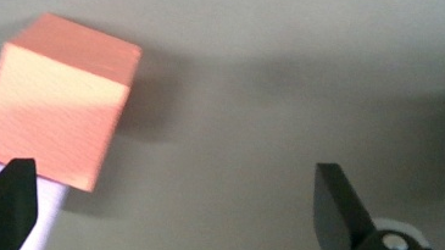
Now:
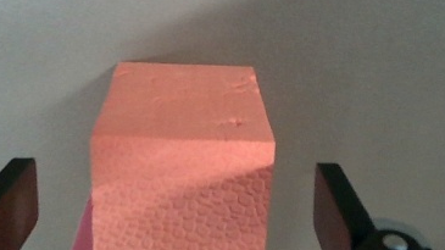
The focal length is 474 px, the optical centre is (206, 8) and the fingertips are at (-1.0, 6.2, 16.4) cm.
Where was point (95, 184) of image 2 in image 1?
out of view
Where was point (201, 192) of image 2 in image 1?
[68, 106]
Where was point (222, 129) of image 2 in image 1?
[98, 69]
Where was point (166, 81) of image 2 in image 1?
[73, 33]
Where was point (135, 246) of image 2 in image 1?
[11, 132]
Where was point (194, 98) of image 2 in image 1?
[88, 48]
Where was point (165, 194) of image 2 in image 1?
[43, 100]
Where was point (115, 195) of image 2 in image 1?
[9, 91]
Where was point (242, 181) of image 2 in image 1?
[98, 107]
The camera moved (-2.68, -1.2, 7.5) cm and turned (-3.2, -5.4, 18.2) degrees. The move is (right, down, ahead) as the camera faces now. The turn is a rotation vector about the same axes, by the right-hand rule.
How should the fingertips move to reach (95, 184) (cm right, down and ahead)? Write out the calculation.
In image 1: out of view, so can't triangulate
Estimated depth ≈ 15.4 cm
Right of the camera = (x - centre x) × depth / focal length = (95 - 206) × 15.4 / 474 = -3.6 cm
Down from the camera = (y - centre y) × depth / focal length = (184 - 8) × 15.4 / 474 = 5.7 cm
Offset = (right, down, depth) - fingertips = (-3.6, 5.7, 15.4) - (-1.0, 6.2, 16.4) = (-2.6, -0.5, -1.0) cm
Is that point where the fingertips would close? maybe
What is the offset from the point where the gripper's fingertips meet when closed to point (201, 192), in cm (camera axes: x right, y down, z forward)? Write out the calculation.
In image 1: (68, 106)
Lens distortion: small
With the camera's turn undone = (68, 106) rotated by (3.2, 5.4, -18.2) degrees = (148, 107)
Parallax in y = 107 - 192 = -85 px
Pixels from centre = 107 - 8 = 99 px
Depth = (focal length × move down - pixels from centre × move ahead) / parallax = (474 × (-1.2) - 99 × 7.5) / (-85) = (-568.8 - 742.5) / (-85) = -1311.3 / (-85) = 15.4 cm
Right of the camera = (x - centre x) × depth / focal length = (201 - 206) × 15.4 / 474 = -0.2 cm
Down from the camera = (y - centre y) × depth / focal length = (192 - 8) × 15.4 / 474 = 6.0 cm
Offset = (right, down, depth) - fingertips = (-0.2, 6.0, 15.4) - (-1.0, 6.2, 16.4) = (0.8, -0.2, -1.0) cm
Is that point where the fingertips would close? yes
